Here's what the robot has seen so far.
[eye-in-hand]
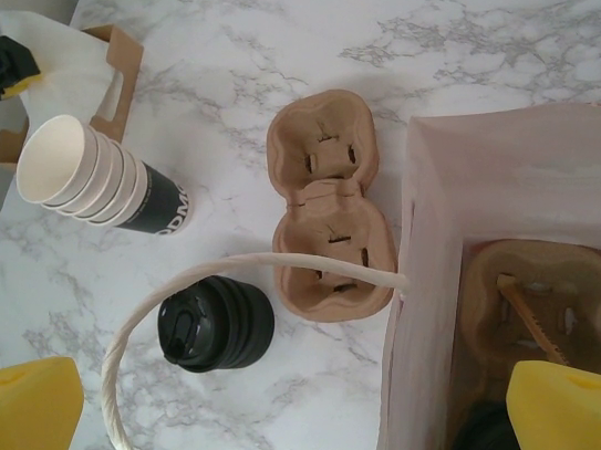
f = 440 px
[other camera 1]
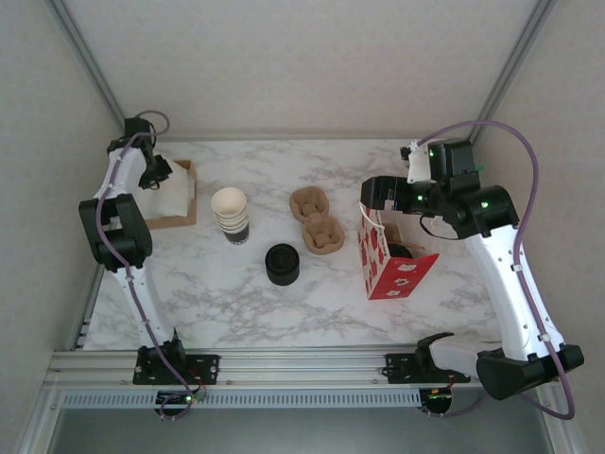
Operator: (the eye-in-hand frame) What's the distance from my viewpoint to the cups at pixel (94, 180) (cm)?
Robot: 38.3
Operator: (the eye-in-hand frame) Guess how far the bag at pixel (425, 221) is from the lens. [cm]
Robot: 19.0
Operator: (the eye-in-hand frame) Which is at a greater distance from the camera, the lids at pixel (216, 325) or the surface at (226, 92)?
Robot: surface at (226, 92)
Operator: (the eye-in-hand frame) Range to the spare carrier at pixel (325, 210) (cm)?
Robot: 38.9
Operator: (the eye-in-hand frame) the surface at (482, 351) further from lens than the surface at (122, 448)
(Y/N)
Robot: Y.
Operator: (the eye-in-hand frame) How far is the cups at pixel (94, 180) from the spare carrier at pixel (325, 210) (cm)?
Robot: 20.8
